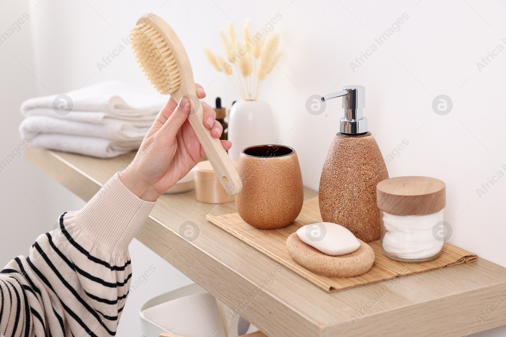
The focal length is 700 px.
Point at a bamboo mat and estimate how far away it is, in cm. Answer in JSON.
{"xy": [323, 282], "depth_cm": 75.6}
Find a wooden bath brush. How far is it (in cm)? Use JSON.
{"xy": [179, 84], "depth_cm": 86.1}
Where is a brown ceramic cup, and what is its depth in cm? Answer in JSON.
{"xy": [269, 186], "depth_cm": 87.6}
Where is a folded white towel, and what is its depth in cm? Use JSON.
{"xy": [93, 120], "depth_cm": 127.8}
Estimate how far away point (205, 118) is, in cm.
85.0
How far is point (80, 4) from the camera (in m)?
1.788
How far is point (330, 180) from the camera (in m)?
0.862
